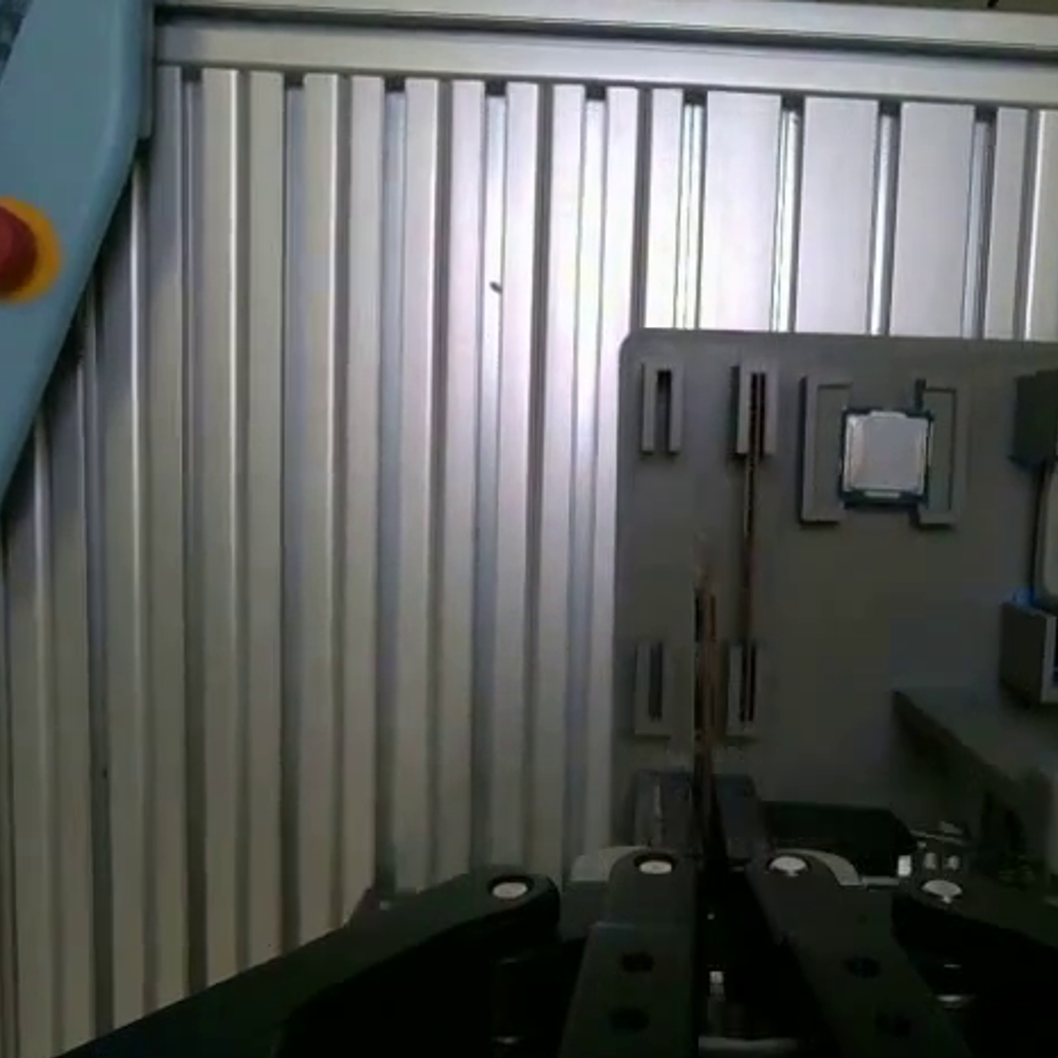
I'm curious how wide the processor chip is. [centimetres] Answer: 3.2
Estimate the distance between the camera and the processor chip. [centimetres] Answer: 35.0
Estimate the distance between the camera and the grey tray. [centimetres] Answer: 36.4
